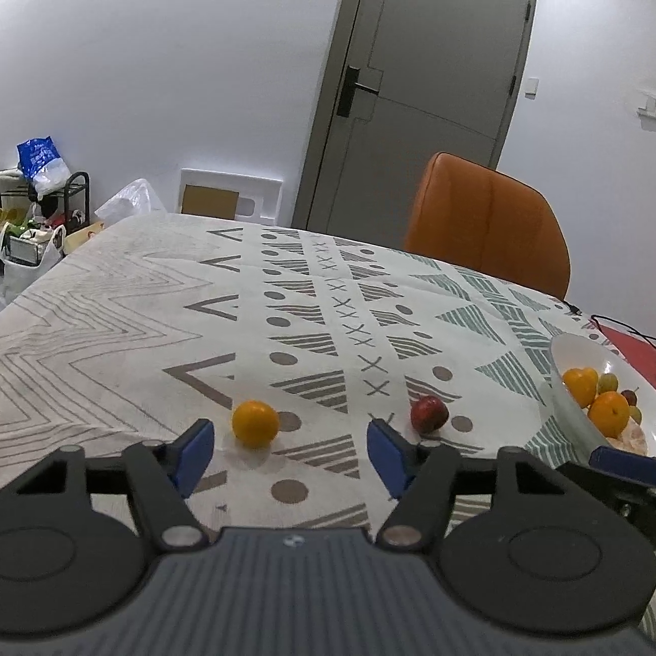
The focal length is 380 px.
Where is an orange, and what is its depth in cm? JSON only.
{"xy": [255, 423], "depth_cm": 18.6}
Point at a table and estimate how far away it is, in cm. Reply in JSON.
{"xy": [95, 323], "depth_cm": 24.1}
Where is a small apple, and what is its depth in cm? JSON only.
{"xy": [429, 414], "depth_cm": 21.6}
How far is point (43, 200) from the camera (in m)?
1.39
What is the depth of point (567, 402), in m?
0.23
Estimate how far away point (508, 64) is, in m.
1.17
